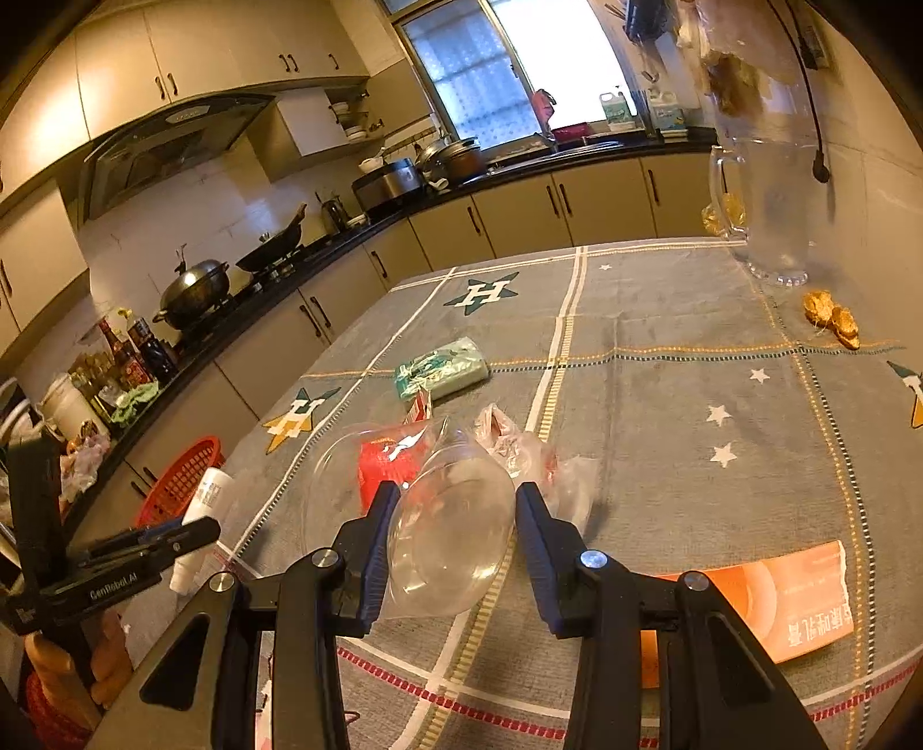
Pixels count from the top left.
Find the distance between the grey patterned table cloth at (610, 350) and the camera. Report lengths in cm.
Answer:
about 26.0 cm
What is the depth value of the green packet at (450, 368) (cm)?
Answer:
about 28.7 cm
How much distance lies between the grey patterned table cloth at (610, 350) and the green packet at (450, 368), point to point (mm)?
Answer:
about 131 mm
